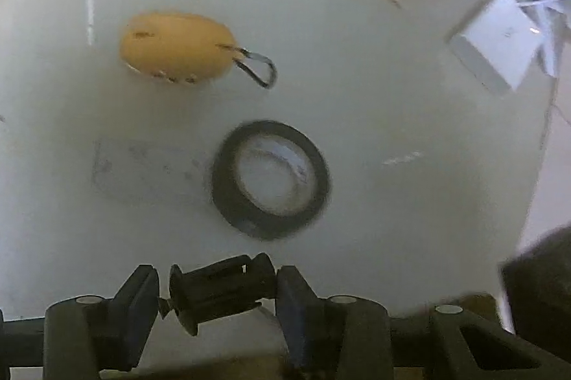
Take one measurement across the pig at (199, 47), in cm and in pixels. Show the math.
Real span ≈ 4.0 cm
Opposite edges: (197, 82), (201, 16)
Span in the image = √((201 - 197)² + (82 - 16)²) = 66 px
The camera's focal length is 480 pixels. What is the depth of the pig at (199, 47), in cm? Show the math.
Distance = focal length · real span / span in the image = 480 · 4.0 / 66 = 29.1 cm
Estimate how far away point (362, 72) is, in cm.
37.0
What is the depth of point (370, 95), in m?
0.362
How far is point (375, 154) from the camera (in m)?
0.338
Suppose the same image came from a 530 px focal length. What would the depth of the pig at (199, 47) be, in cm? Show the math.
Distance = focal length · real span / span in the image = 530 · 4.0 / 66 = 32.1 cm
